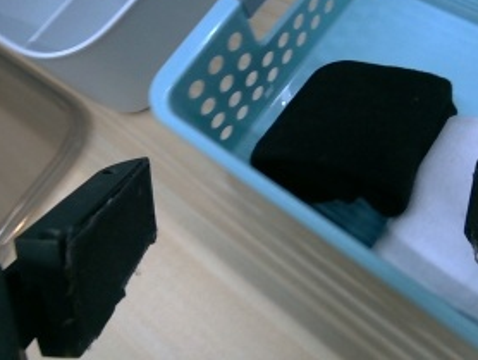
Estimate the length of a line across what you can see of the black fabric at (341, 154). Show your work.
Real size ≈ 8.3 cm
Edge pixels: (316, 203), (388, 67)
Size in the image = √((388 - 316)² + (203 - 67)²) = 154 px
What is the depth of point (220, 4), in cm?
17.0
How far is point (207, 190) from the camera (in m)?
0.228
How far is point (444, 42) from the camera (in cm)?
24.0
